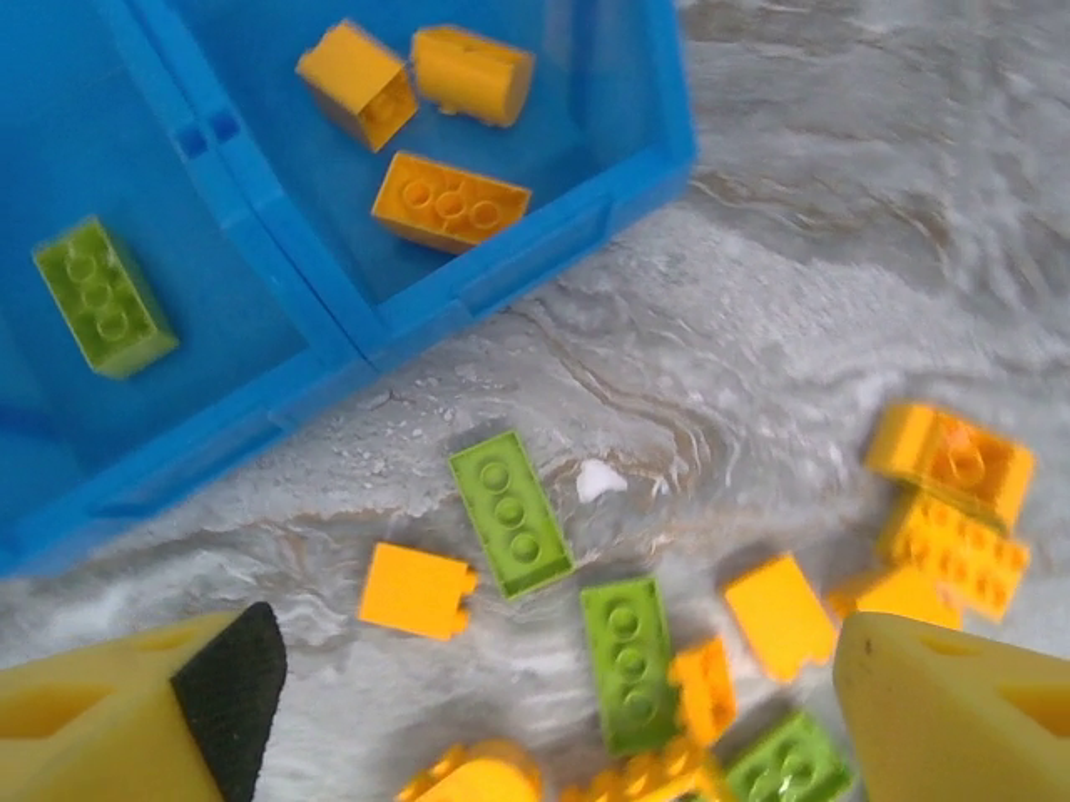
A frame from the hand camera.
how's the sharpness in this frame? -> A bit soft and grainy
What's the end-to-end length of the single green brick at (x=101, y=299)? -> approx. 0.070 m
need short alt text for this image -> Yellow gripper fingers above orange and green toy bricks beside a blue divided container.
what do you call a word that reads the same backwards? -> A palindrome
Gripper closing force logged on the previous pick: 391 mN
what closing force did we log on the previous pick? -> 391 mN
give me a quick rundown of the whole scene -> A camera looks down past two yellow gripper fingers at a grey, marble-patterned surface scattered with orange and green toy bricks. A blue container with a divider sits at the upper left. One side holds a green brick and the other holds three orange ones.
